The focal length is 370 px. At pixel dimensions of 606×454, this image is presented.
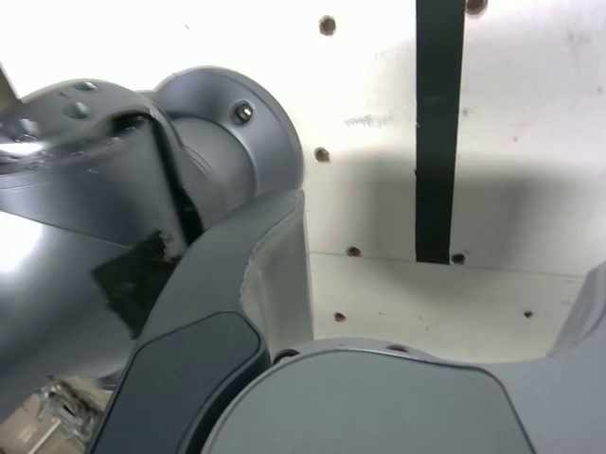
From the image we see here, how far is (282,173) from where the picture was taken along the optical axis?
0.214 meters

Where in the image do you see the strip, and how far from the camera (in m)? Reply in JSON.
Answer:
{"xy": [437, 131], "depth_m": 0.187}

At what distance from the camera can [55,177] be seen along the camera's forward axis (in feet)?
0.359

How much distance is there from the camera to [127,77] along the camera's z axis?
22.7 centimetres

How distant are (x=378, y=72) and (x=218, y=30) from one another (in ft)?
0.285

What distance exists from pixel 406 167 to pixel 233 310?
156 mm

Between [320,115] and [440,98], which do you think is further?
[320,115]

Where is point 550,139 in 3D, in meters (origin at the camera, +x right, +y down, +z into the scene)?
(0.118, -0.042, 0.172)

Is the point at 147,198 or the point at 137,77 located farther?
the point at 137,77

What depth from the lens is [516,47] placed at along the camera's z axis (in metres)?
0.157

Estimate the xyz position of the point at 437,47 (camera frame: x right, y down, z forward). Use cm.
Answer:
(6.2, -8.2, 16.6)

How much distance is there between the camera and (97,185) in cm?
11.8

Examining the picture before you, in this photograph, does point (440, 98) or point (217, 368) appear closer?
point (217, 368)

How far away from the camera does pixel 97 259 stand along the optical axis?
124 millimetres

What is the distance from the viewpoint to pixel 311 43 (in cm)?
18.2

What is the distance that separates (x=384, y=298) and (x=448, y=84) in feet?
0.486

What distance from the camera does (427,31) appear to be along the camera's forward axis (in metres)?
0.164
